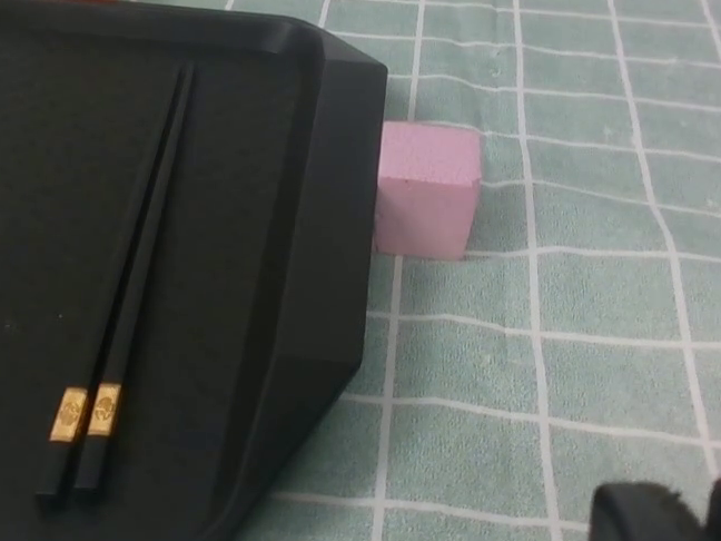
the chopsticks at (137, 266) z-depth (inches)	14
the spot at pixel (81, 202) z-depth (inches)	15
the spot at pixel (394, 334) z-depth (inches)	14
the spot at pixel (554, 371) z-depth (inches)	14
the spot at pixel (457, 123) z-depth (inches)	19
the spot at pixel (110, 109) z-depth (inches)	17
